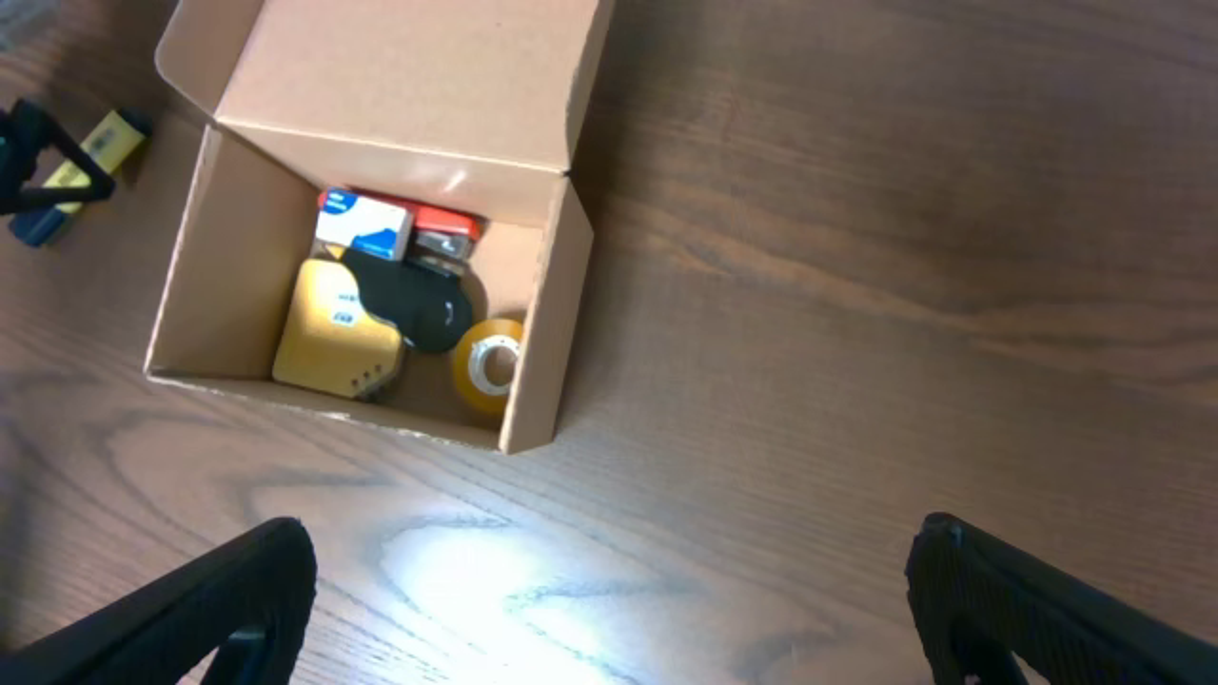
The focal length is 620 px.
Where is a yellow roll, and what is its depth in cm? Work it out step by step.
Position in the image: (497, 333)
Edges: (472, 406), (494, 320)
Size in the image = sqrt((494 - 472)^2 + (406 - 320)^2) = 89 px
Real size: about 5.3 cm
Depth = focal length * real size / size in the image = 620 * 5.3 / 89 = 36.9 cm
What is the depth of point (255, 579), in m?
0.082
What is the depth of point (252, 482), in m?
0.395
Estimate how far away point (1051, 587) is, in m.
0.069
